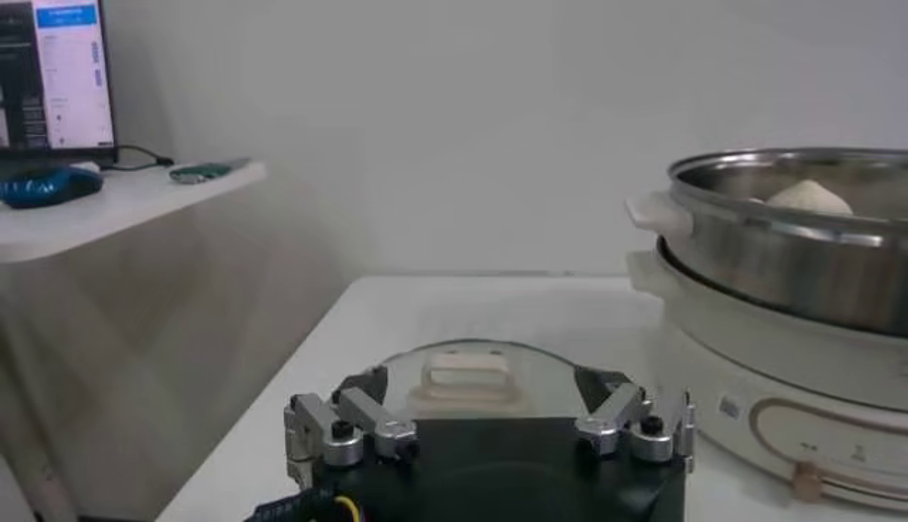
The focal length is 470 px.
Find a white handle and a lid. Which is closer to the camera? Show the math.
White handle: pixel (657, 214), depth ≈ 39.1 cm
Lid: pixel (471, 378), depth ≈ 43.9 cm
Depths: 39.1 < 43.9
Answer: white handle
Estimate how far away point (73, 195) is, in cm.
48.2
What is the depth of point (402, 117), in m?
0.714
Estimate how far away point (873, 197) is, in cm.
47.0
